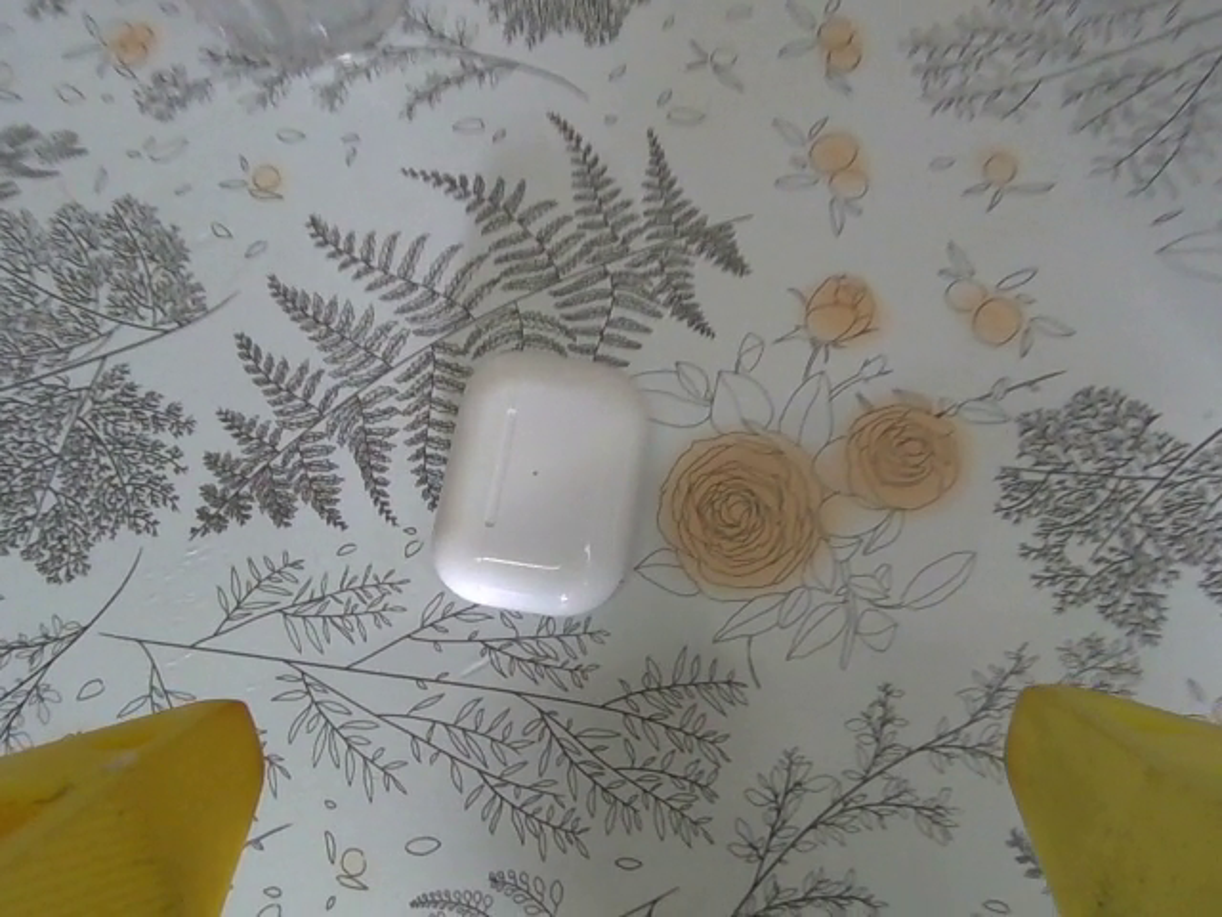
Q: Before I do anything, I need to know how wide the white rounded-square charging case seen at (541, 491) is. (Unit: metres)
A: 0.044 meters
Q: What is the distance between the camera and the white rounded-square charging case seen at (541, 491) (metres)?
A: 0.163 meters
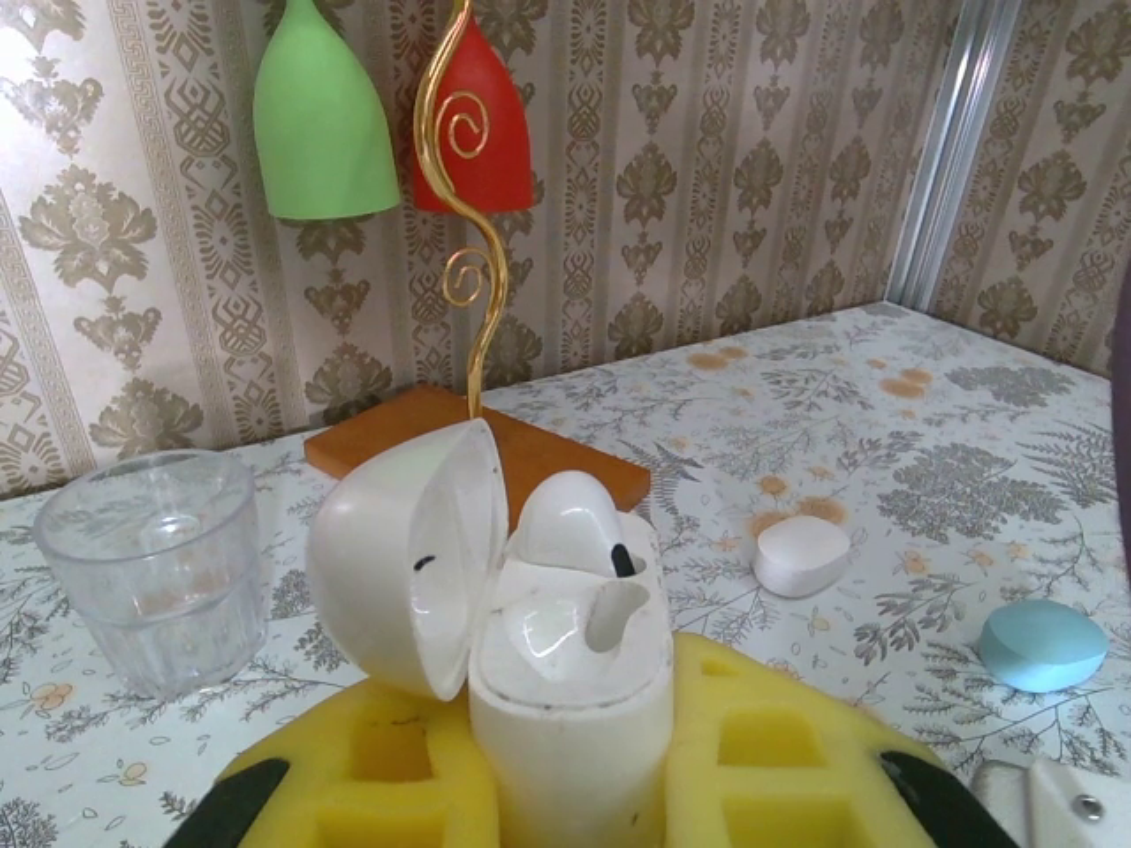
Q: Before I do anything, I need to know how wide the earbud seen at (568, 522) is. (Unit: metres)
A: 0.012 meters
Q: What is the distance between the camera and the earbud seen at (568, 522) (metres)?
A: 0.084 meters
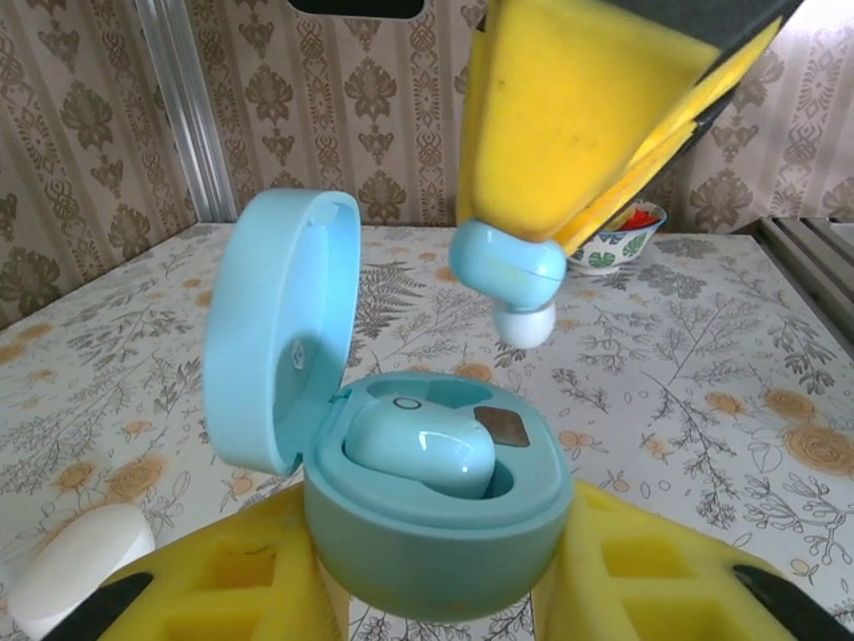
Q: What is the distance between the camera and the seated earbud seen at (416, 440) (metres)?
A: 0.068 meters
